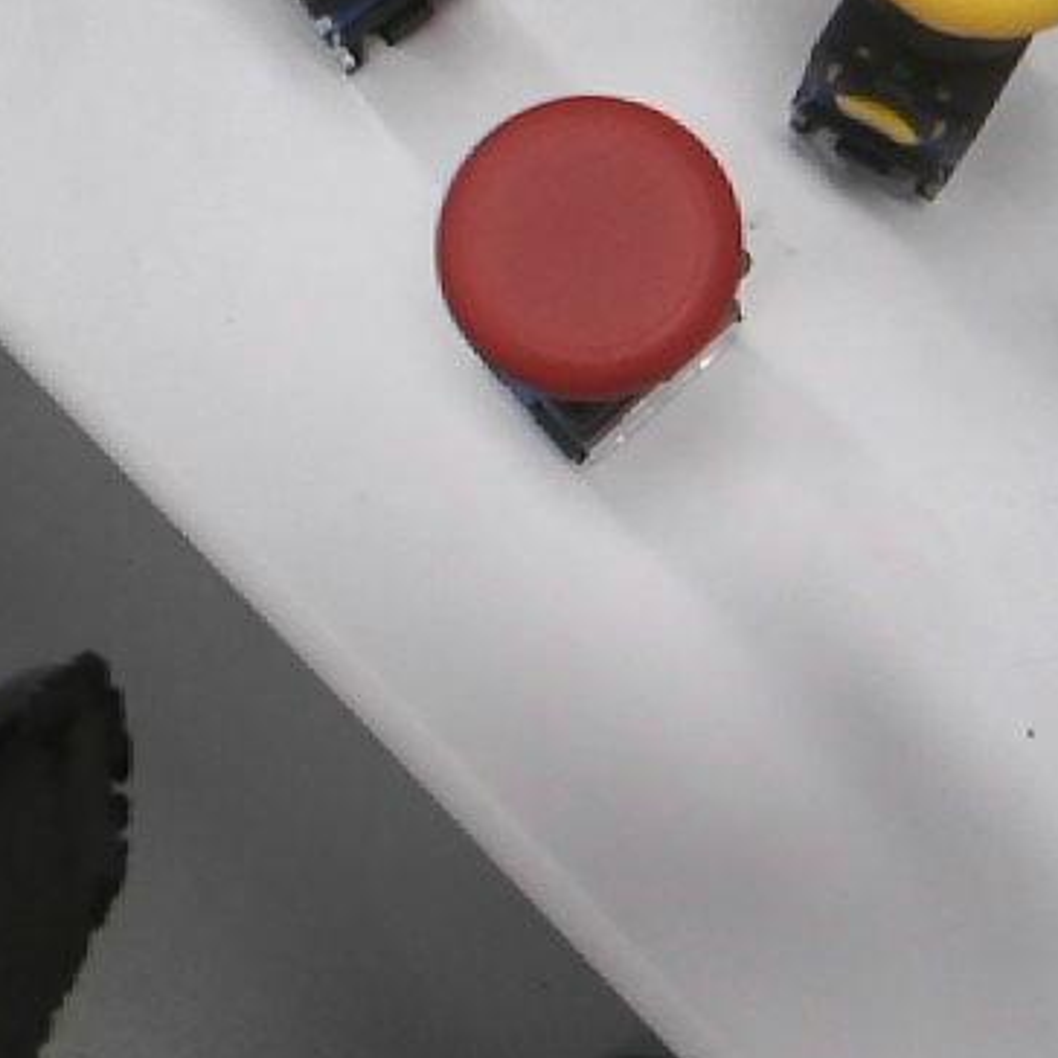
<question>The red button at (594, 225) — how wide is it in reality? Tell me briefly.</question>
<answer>Maybe 1.5 inches.</answer>
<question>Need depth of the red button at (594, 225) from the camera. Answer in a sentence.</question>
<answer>The depth is 6.9 inches.</answer>
